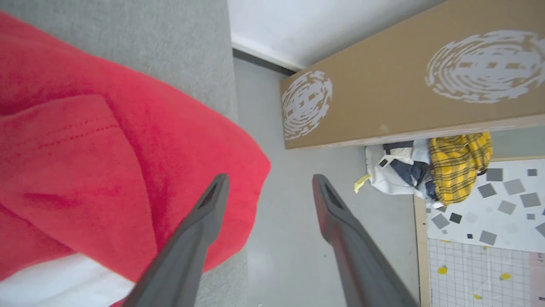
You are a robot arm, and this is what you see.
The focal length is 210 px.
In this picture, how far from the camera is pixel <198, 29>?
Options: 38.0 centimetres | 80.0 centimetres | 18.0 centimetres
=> 18.0 centimetres
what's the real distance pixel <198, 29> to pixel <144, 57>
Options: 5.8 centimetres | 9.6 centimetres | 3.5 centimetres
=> 5.8 centimetres
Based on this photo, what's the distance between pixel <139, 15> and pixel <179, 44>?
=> 3.2 centimetres
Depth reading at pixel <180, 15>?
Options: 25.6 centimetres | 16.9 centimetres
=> 16.9 centimetres
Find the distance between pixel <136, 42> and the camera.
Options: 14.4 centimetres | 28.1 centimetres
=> 14.4 centimetres
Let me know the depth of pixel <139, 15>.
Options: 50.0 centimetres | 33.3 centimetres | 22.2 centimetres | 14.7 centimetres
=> 14.7 centimetres
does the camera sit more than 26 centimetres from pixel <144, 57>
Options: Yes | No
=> No
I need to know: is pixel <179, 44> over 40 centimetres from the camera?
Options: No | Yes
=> No
